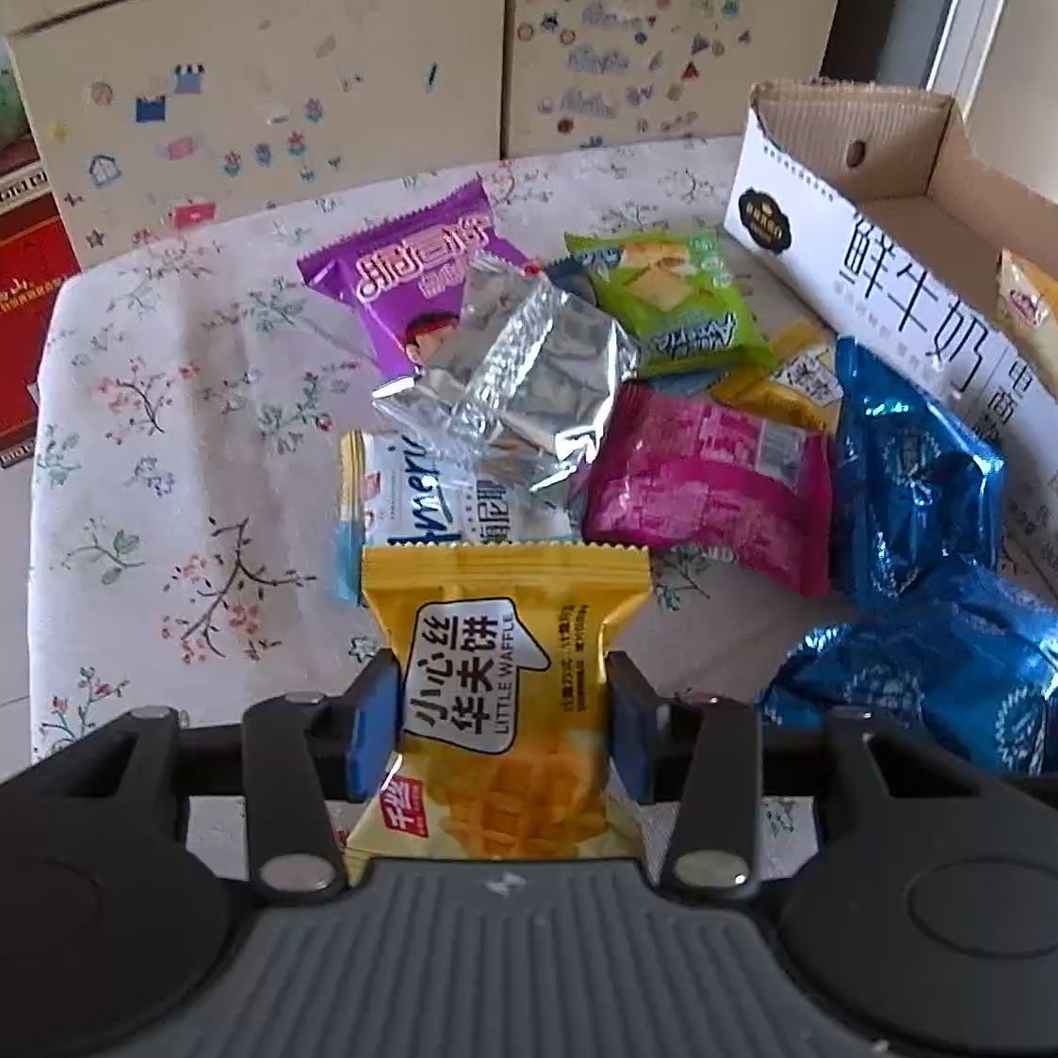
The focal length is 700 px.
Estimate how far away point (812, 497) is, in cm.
21.3
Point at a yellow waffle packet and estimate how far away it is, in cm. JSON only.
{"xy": [499, 635], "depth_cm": 13.8}
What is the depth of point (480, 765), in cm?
13.1
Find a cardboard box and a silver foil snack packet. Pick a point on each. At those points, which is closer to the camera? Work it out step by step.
Cardboard box: pixel (819, 219), depth ≈ 28.1 cm
Silver foil snack packet: pixel (514, 397), depth ≈ 20.8 cm
Depths: 20.8 < 28.1
Closer to the camera: silver foil snack packet
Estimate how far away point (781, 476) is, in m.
0.216
